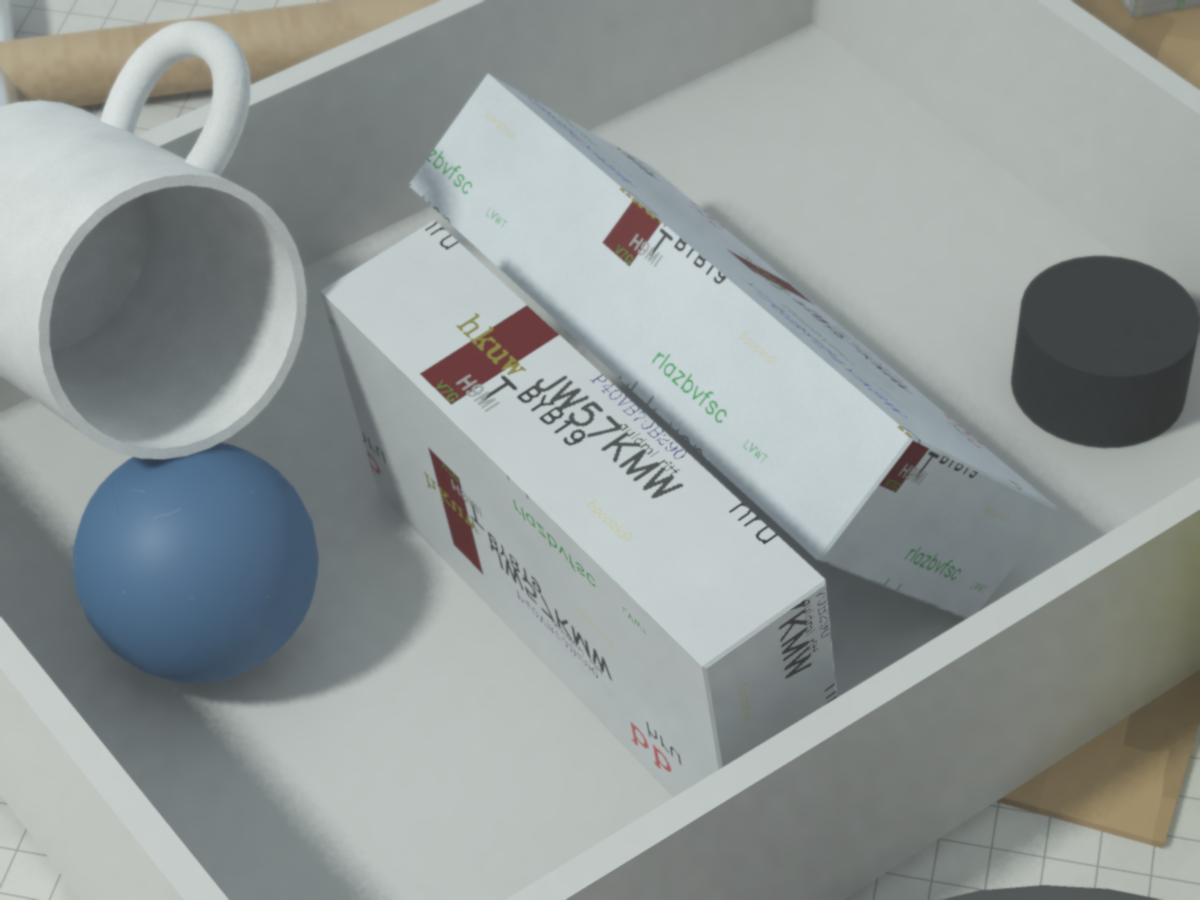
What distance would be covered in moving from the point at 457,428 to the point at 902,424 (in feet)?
0.380

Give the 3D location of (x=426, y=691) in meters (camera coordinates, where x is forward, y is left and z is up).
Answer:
(0.806, 0.048, -0.067)

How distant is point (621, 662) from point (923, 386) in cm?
18.4

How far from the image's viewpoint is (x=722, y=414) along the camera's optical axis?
778mm

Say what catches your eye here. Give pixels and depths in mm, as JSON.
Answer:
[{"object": "box", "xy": [733, 355], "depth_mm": 780}, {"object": "cap", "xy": [1104, 351], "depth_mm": 857}]

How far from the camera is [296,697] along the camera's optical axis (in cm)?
80.5

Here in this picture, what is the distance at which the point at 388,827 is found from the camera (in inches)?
30.44

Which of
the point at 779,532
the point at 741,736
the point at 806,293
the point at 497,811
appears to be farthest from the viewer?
the point at 806,293

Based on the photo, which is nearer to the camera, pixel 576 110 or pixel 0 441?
pixel 0 441

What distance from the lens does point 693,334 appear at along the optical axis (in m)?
0.789

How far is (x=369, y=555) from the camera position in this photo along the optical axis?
84.2cm

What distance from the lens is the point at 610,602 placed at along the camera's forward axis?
0.730m

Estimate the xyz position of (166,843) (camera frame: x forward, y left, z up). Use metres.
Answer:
(0.681, 0.102, -0.092)

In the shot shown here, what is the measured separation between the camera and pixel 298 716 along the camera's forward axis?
2.625ft

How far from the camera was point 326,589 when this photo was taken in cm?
83.3

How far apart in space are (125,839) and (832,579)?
237 mm

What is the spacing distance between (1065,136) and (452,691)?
28.1cm

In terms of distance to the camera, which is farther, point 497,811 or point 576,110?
point 576,110
